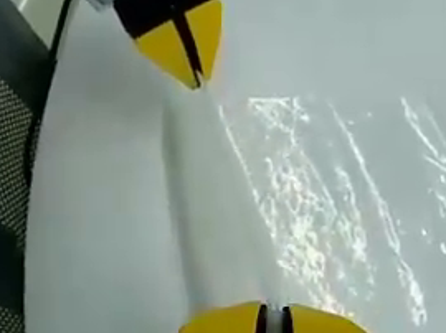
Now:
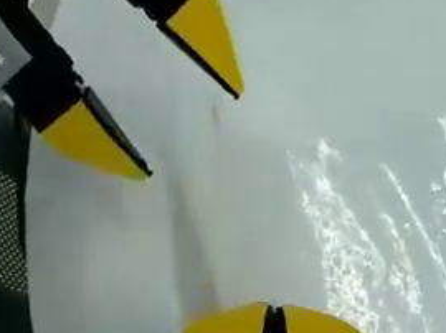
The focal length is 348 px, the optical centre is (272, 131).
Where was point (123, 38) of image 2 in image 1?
out of view
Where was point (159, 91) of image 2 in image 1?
hidden
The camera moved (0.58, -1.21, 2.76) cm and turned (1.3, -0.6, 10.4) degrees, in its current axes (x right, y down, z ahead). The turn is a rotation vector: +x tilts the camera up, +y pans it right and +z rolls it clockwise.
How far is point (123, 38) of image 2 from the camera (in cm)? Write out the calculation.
In image 1: out of view, so can't triangulate
Depth by eye ≈ 25.6 cm
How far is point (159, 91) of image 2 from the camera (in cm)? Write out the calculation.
In image 1: hidden, so can't triangulate
Depth by eye ≈ 22.5 cm
